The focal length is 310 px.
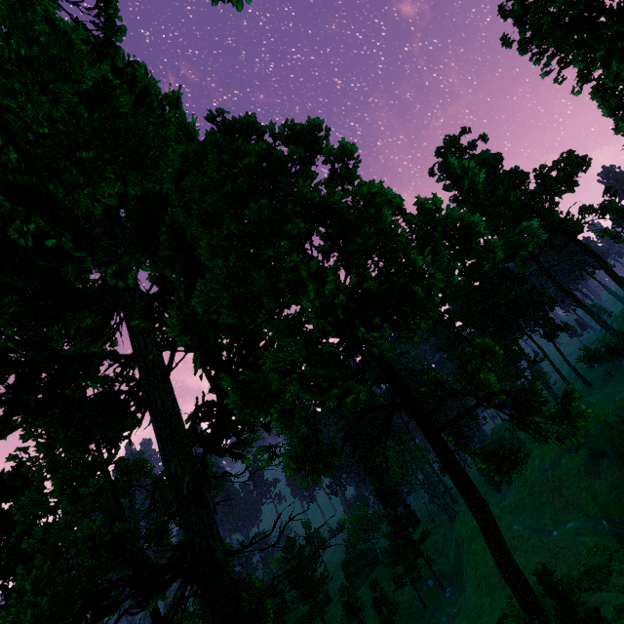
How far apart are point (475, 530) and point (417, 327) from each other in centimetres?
4197

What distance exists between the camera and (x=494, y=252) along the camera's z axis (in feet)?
25.3

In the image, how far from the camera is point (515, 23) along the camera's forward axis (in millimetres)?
19266

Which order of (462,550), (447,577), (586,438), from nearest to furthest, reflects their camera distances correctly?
(586,438), (462,550), (447,577)

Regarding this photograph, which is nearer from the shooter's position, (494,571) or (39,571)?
(39,571)

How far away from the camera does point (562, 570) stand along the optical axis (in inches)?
1000

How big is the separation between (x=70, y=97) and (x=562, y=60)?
25977 mm

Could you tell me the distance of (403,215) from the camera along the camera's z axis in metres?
6.70

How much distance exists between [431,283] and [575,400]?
248 inches

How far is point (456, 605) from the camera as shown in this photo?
35.8 m

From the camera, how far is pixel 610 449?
2948 cm

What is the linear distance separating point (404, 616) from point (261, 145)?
5469cm

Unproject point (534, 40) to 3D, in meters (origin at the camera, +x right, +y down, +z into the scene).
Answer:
(12.38, -15.09, 17.34)

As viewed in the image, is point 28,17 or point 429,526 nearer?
point 28,17

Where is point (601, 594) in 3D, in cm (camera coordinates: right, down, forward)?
(1600, 1562, 1727)

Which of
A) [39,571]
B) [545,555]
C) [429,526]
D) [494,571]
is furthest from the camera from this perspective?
[429,526]

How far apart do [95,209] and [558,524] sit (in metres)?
43.9

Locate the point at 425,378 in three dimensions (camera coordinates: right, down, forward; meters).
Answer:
(3.78, 2.22, 10.38)

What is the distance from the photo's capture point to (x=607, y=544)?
83.8 feet

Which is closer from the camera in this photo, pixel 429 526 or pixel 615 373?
pixel 615 373

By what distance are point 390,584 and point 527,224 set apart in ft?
194

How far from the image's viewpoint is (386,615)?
28.8m

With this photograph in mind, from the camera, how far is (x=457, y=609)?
115 feet
